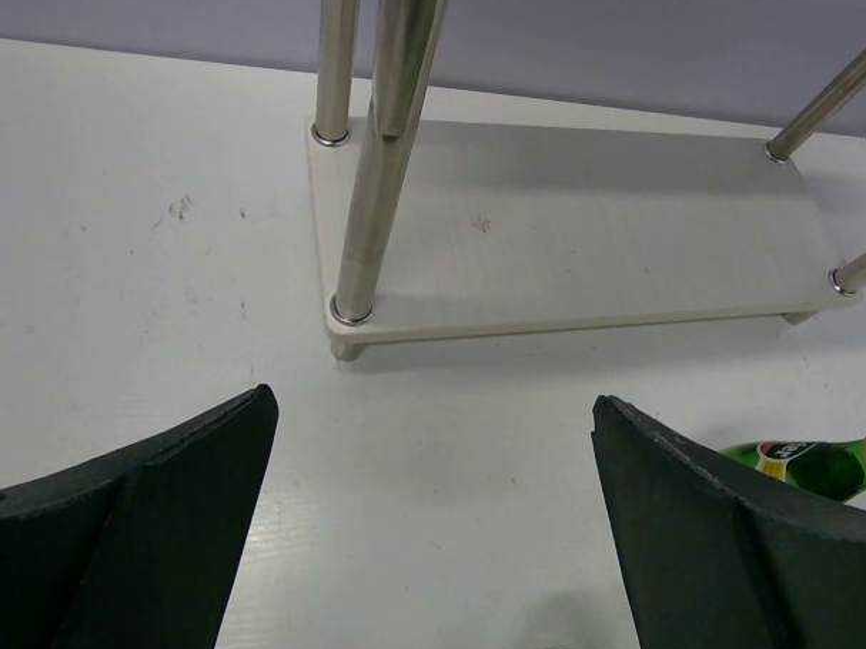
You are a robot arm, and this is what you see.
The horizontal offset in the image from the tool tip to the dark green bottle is 22.9 cm right.
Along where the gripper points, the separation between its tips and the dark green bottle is 6.7 cm.
